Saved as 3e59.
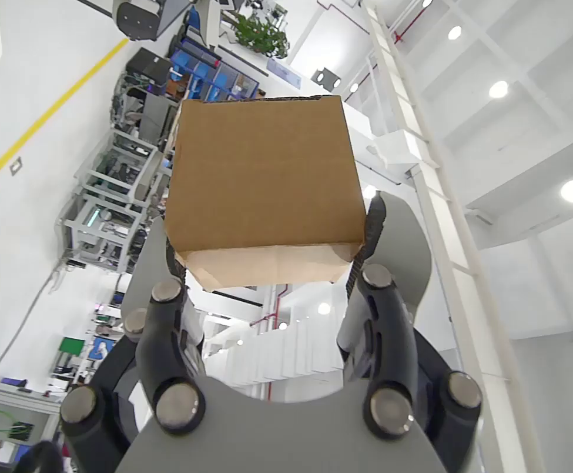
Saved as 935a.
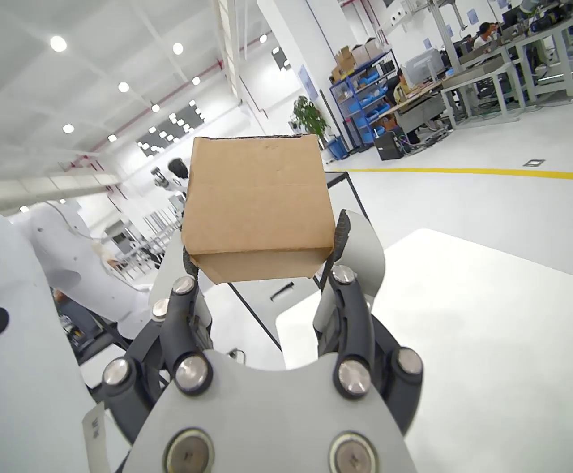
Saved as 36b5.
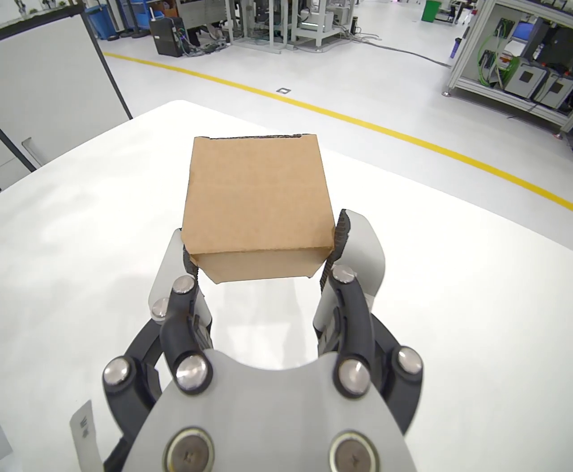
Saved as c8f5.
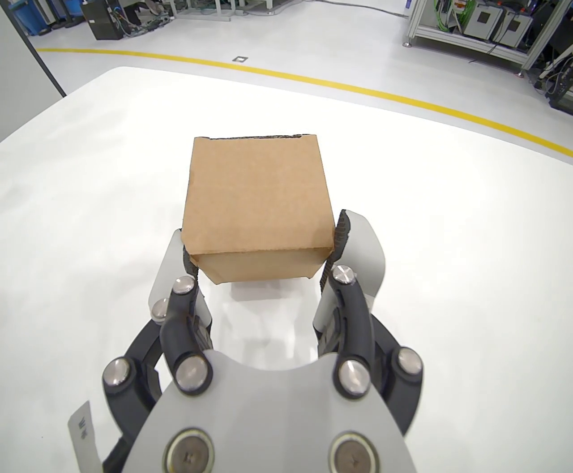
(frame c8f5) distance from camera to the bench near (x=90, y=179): 0.3 m
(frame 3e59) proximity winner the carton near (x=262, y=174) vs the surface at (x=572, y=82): The carton near (x=262, y=174)
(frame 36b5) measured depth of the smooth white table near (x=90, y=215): 0.4 m
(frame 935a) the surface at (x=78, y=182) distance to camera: 5.1 m
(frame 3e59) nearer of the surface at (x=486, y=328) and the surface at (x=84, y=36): The surface at (x=84, y=36)
